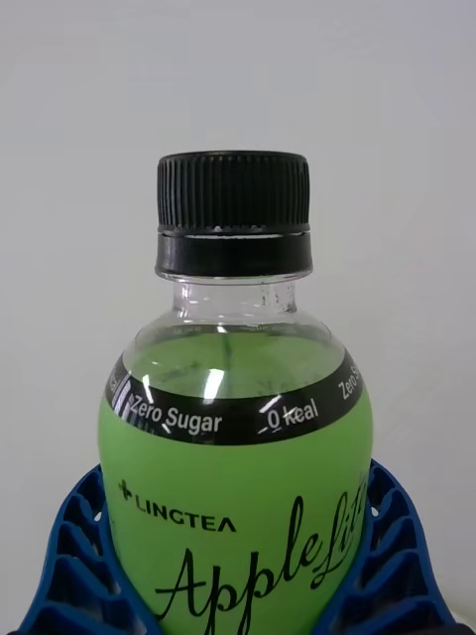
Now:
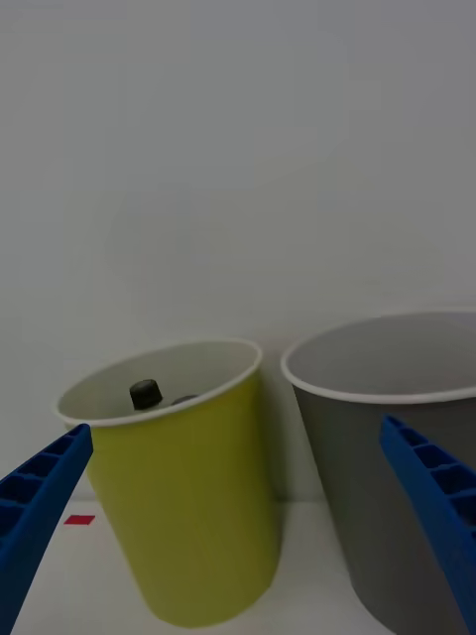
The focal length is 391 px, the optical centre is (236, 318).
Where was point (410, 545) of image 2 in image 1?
out of view
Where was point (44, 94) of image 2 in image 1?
[116, 137]
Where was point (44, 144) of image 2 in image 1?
[112, 221]
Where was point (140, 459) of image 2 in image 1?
out of view
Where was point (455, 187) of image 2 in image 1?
out of view
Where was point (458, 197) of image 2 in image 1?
out of view
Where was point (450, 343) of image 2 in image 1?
out of view
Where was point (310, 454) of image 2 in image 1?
out of view
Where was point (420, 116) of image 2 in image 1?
out of view
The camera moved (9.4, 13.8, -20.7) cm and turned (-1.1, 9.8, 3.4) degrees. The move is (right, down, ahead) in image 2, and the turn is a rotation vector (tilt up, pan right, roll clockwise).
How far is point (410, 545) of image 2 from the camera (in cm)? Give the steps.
In image 1: out of view, so can't triangulate
Depth by eye ≈ 27.5 cm
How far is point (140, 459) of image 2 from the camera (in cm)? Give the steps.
In image 1: out of view, so can't triangulate
Depth by eye ≈ 30.4 cm
